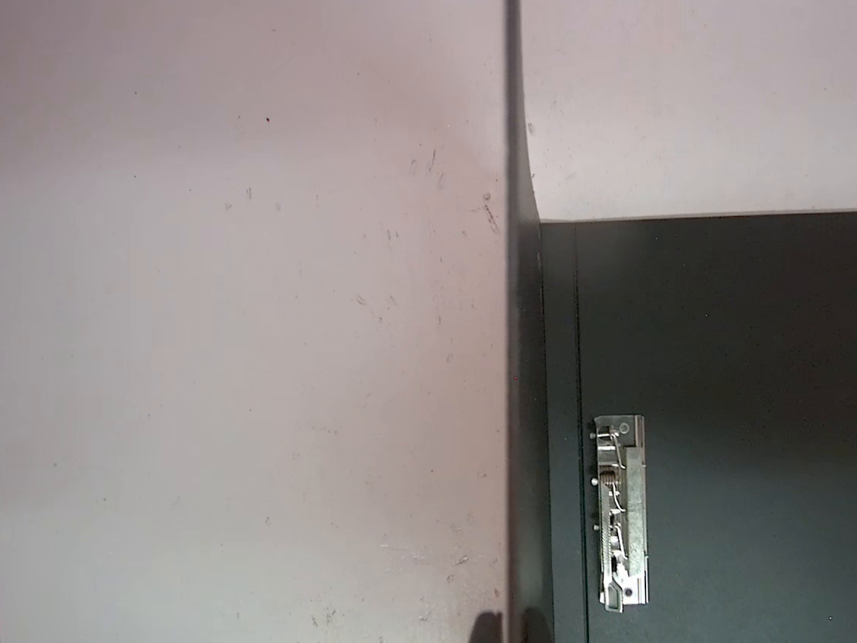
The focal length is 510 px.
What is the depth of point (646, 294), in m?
0.291
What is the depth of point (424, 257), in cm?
29.1
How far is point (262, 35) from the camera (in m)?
0.290
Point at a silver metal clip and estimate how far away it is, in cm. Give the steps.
Location: (616, 430)
Edge pixels: (618, 416), (622, 611)
Size in the image = √((622 - 618)² + (611 - 416)²) = 195 px
True size ≈ 10.5 cm
Distance = focal length · true size / size in the image = 510 · 10.5 / 195 = 27.5 cm
